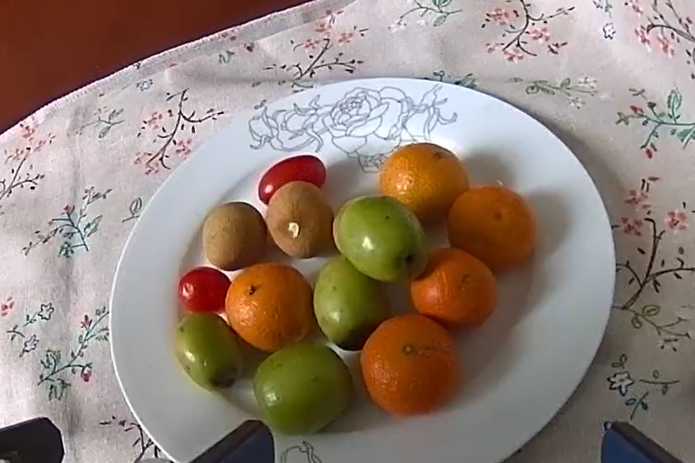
Q1. The gripper's maximum opening is 1.6 centimetres. Is the green fruit at 305,381 narrow enough to go between the fingers? True or false?
A1. False

Q2. The cherry tomato at 305,166 remains still. In the picture, must the green fruit at 305,381 travel down or up to get to it?
A2. Up

Q3. Horizontally in the photo, is the path from the white plate at 529,356 to the green fruit at 305,381 to the right or to the left?
A3. Left

